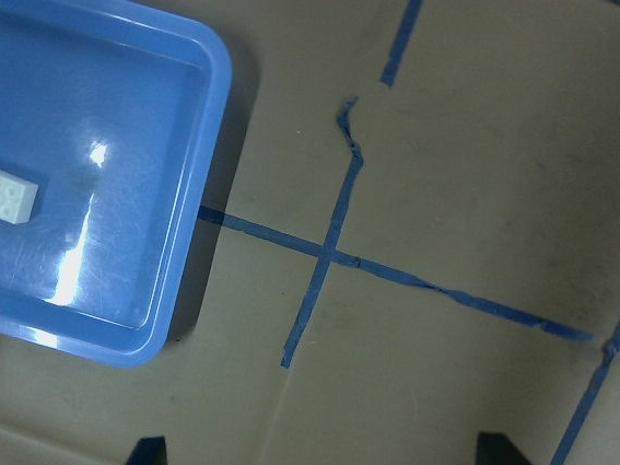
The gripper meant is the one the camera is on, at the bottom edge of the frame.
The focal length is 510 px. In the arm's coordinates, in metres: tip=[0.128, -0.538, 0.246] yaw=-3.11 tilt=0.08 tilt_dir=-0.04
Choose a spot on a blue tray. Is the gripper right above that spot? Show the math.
Blue tray: at (93, 99)
Spot straight below the gripper: (320, 301)
Offset right in the image ≈ -0.173 m
Offset up in the image ≈ 0.164 m
Image right, in the arm's axes = (cos(yaw), sin(yaw)) = (cos(-3.11), sin(-3.11)) = (-1.000, -0.032)
Image up, in the arm's axes = (-sin(yaw), cos(yaw)) = (0.032, -1.000)
Move = offset right · image right + offset up · image up = -0.173 · (-1.000, -0.032) + 0.164 · (0.032, -1.000) = (0.178, -0.158) m
New position = tip + move = (0.128, -0.538) + (0.178, -0.158) = (0.306, -0.696) m
Length of the move = √(0.178² + (-0.158)²) = 0.238 m
Lined up (within 0.02 m)? 0.238 ≥ 0.02, so no
